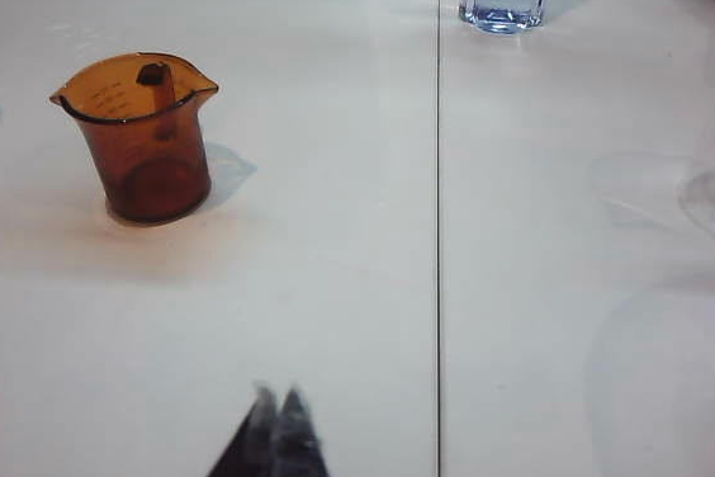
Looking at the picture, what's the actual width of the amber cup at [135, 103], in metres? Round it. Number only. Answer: 0.05
